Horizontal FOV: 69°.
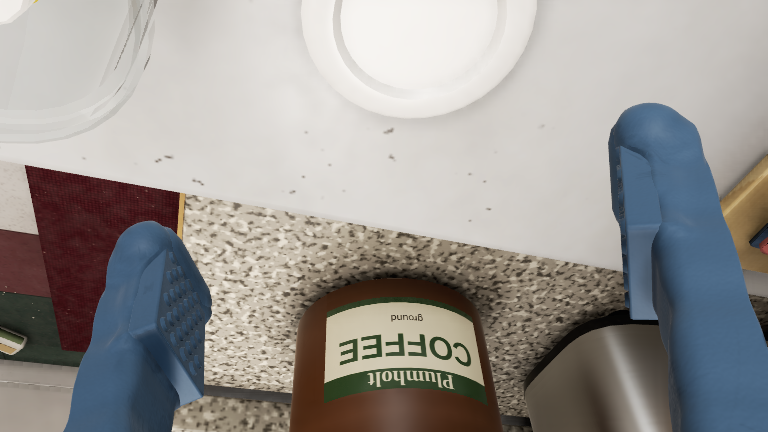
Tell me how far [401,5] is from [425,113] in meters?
0.049

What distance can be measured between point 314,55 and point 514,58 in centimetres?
8.1

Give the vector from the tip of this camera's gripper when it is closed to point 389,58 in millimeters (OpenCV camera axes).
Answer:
(0, -64, 92)

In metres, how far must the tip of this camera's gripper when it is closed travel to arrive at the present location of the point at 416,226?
0.175

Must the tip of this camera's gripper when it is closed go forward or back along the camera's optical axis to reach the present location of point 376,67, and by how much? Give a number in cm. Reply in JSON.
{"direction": "forward", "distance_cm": 9.5}

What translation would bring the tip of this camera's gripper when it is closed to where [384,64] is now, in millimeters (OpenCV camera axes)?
(-2, -62, 94)

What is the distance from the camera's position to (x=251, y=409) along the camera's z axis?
52.3 centimetres

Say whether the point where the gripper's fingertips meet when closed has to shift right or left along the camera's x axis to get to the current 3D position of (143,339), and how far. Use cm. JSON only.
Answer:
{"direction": "left", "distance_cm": 4.7}

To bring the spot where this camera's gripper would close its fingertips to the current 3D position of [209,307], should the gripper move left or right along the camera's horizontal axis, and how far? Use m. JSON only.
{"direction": "left", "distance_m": 0.046}

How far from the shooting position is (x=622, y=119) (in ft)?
0.375

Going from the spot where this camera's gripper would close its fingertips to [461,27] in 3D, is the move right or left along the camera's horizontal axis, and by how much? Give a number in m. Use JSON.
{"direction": "right", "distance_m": 0.029}

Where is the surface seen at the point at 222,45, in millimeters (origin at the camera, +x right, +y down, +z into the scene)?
(-66, -70, 229)

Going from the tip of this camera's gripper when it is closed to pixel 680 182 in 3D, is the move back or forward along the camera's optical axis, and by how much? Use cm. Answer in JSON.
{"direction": "back", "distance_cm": 3.7}

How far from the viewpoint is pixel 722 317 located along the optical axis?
2.90 inches

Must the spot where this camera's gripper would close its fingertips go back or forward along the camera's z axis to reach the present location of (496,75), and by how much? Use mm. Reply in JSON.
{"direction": "forward", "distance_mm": 96}

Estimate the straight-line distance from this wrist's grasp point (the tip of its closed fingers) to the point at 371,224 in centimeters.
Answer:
17.3

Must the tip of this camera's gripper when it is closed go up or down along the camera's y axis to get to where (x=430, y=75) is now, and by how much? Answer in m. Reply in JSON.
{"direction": "up", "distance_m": 0.059}

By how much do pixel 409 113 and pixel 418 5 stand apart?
4.7cm

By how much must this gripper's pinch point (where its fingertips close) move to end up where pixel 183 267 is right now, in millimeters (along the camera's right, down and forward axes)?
(-50, 13, -2)

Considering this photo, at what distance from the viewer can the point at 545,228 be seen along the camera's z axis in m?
0.316
